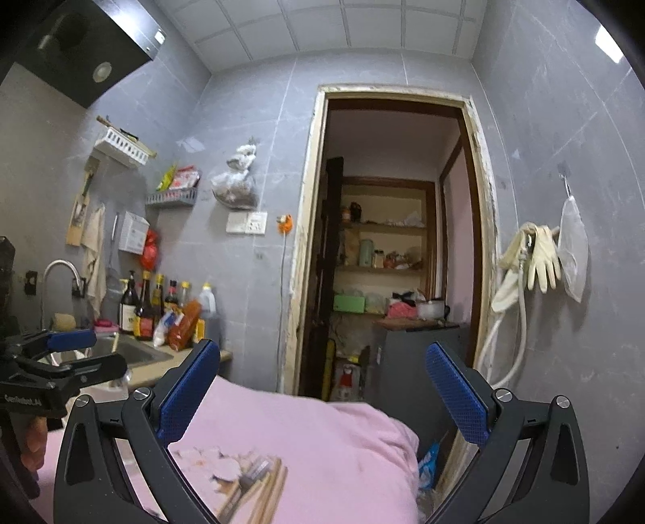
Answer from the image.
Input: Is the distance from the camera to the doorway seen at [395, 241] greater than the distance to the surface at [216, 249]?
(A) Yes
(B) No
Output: (A)
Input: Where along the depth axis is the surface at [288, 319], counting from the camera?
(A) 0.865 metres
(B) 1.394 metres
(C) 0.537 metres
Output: (A)
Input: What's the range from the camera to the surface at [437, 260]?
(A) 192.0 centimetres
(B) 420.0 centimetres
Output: (A)
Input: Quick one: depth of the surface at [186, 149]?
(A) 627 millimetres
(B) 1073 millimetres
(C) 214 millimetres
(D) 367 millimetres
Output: (B)
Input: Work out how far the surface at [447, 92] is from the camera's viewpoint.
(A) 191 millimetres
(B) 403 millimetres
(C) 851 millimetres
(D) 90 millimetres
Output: (C)
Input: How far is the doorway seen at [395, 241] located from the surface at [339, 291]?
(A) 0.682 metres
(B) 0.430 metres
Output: (A)
